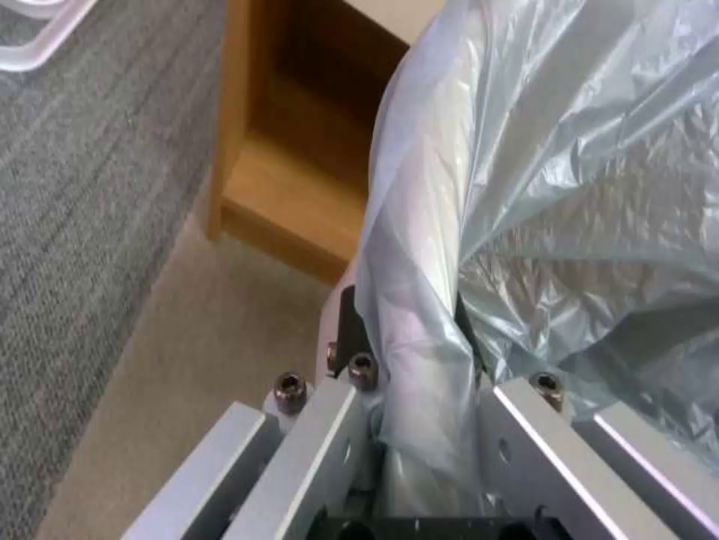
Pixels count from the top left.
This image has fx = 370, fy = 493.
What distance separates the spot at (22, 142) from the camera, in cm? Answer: 40 cm
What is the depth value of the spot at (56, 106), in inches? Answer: 17 in
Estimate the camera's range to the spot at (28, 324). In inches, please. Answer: 13 in
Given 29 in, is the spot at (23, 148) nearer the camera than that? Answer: yes
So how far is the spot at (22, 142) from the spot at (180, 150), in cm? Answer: 16 cm
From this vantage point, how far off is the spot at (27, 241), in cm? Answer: 37 cm
